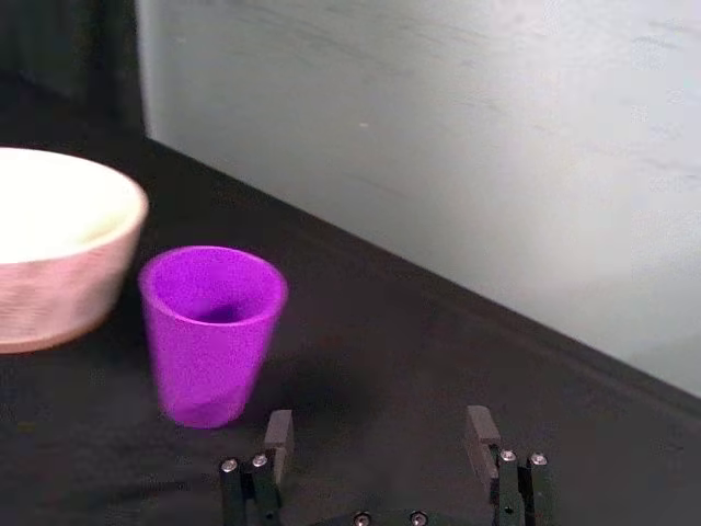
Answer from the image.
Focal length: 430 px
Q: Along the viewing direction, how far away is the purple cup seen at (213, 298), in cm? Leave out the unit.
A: 25.1
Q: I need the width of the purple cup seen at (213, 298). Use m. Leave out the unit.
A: 0.062
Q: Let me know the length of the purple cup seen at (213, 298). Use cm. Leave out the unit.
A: 10.1
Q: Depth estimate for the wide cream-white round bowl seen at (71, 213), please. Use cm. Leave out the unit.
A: 29.6
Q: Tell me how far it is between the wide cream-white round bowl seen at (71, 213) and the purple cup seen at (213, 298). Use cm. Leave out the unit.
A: 13.3
